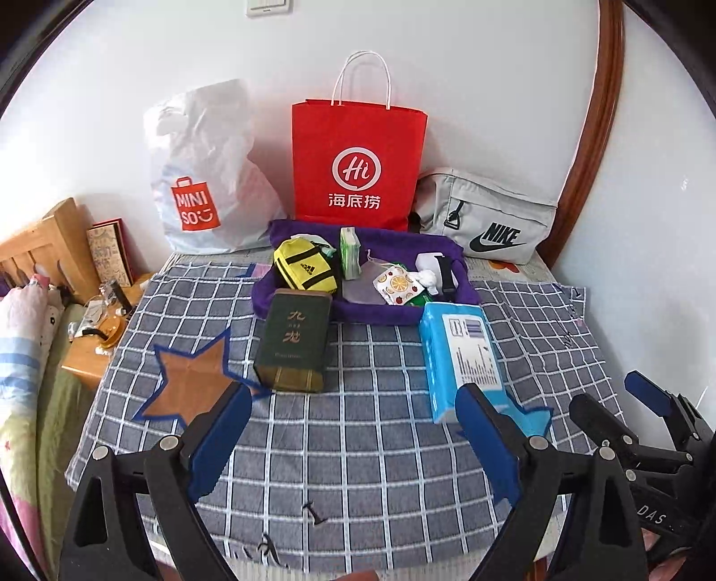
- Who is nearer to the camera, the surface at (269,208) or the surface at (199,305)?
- The surface at (199,305).
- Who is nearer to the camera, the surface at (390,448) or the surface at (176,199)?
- The surface at (390,448).
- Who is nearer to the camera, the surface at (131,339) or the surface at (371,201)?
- The surface at (131,339).
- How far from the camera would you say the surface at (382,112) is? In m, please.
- Roughly 0.366 m.
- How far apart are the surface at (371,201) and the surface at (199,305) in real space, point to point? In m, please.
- Roughly 0.362 m.
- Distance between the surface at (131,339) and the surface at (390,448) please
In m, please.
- Roughly 0.418 m.
